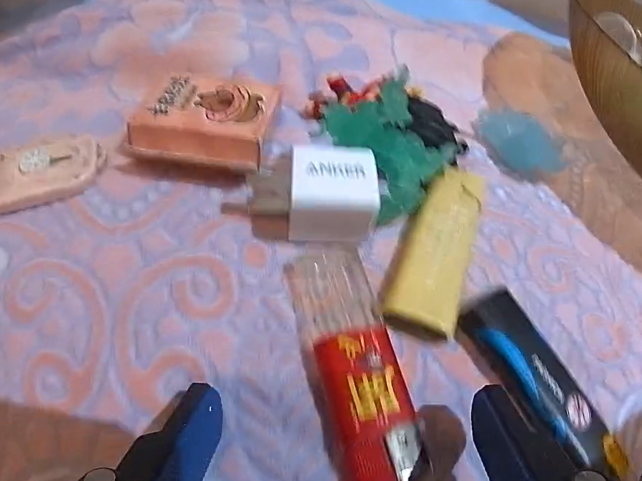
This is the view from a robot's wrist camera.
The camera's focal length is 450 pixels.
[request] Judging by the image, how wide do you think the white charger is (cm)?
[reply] Roughly 3.3cm
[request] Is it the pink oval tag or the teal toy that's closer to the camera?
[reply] The pink oval tag
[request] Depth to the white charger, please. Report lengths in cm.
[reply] Roughly 13.7cm
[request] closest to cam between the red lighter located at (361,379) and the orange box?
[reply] The red lighter
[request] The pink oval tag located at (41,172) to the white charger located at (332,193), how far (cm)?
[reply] Roughly 11.5cm
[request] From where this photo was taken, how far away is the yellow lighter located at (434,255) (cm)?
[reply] Roughly 14.8cm
